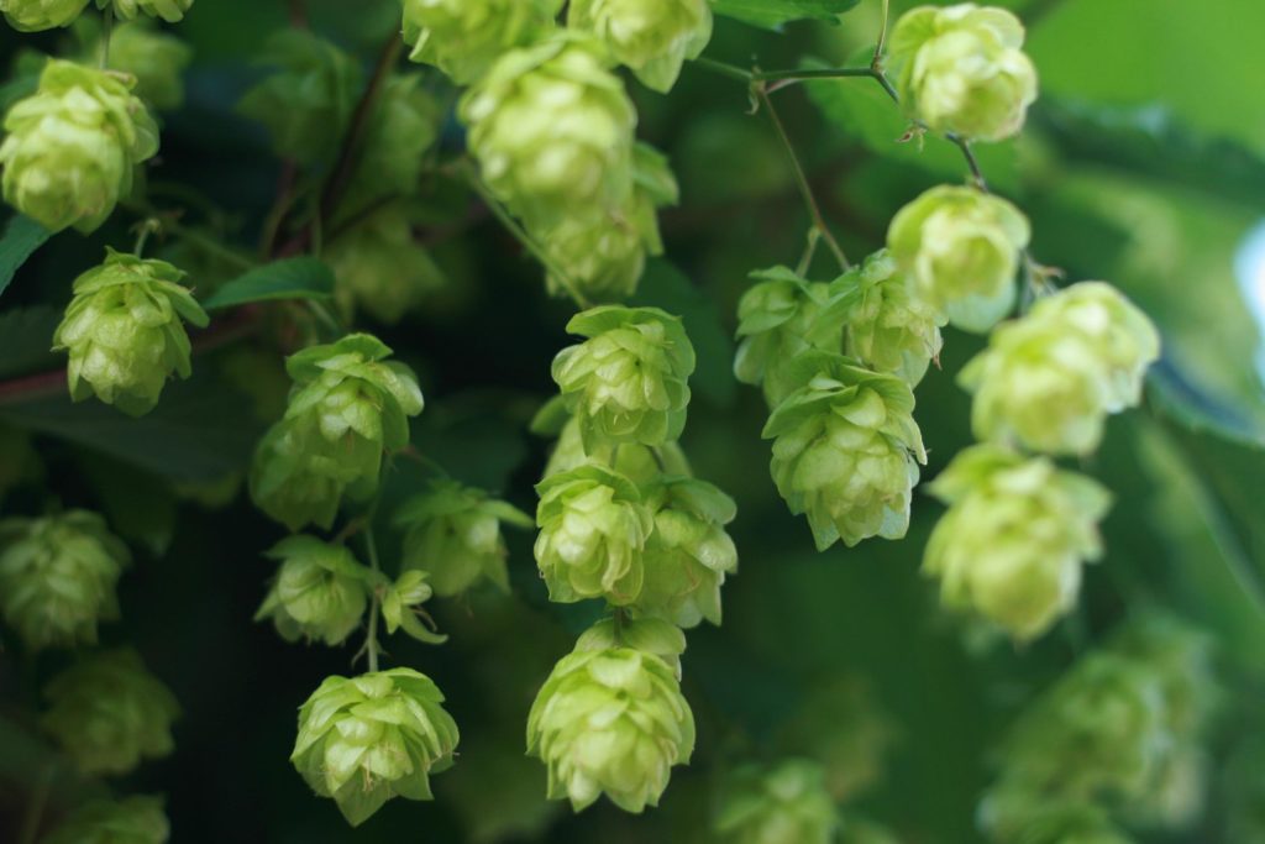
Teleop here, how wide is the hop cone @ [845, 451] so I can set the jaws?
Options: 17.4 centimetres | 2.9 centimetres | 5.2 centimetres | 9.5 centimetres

2.9 centimetres

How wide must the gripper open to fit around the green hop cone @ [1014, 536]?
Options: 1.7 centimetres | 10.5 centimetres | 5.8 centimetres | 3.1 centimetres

3.1 centimetres

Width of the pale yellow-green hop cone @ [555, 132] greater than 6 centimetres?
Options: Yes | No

No

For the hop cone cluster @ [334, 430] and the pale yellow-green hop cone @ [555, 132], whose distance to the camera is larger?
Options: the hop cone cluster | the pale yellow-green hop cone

the hop cone cluster

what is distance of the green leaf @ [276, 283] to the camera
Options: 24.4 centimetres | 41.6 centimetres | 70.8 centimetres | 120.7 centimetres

41.6 centimetres

